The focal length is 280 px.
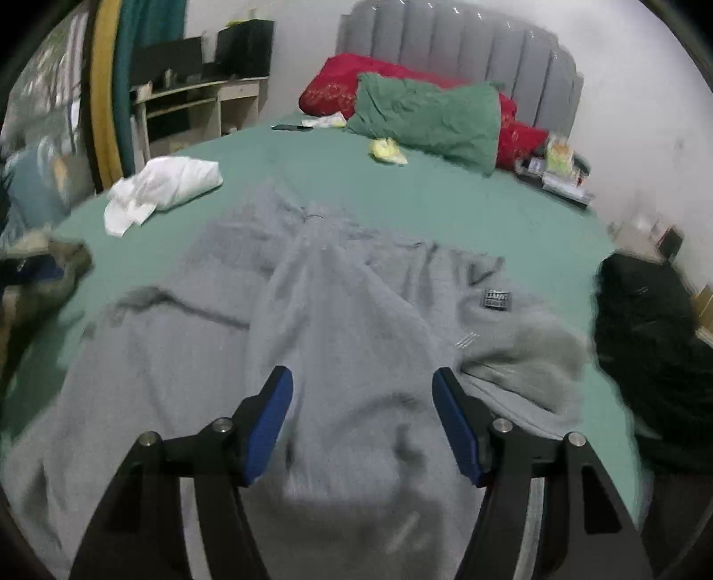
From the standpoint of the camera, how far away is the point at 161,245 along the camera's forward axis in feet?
1.042

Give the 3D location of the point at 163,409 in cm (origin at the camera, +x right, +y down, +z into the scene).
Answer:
(-16.0, 9.2, 16.3)

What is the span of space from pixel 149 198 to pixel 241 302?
34.5 cm

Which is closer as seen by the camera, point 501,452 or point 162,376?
point 501,452

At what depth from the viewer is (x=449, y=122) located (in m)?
0.732

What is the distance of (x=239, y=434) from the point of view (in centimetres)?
6.8

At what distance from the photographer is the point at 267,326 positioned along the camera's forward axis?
0.654 feet

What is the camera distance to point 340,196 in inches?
18.52

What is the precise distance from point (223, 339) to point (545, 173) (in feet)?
3.838

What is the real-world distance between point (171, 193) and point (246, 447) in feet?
1.590

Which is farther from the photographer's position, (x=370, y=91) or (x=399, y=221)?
(x=370, y=91)

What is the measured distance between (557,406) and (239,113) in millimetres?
2077

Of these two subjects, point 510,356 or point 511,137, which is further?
point 511,137

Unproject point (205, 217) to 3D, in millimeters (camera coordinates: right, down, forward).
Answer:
(-252, -130, 377)

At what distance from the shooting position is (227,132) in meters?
1.434

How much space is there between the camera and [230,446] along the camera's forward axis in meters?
0.065

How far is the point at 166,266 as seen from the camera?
0.950 ft

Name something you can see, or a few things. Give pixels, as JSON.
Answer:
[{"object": "sweatshirt", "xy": [339, 357]}, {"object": "chest", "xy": [498, 299]}]
